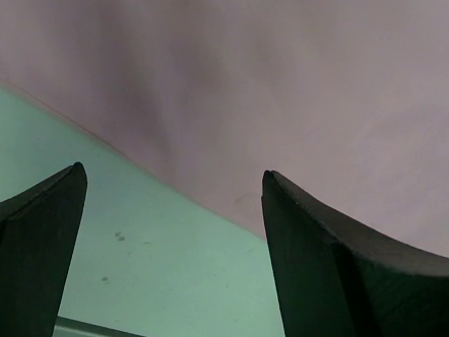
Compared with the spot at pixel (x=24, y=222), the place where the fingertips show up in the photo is higher.
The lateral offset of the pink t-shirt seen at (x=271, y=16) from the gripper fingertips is 5.0 cm right.
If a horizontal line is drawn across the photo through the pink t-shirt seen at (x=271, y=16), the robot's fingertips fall below it.
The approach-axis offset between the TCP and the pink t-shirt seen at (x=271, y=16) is 10.6 cm.
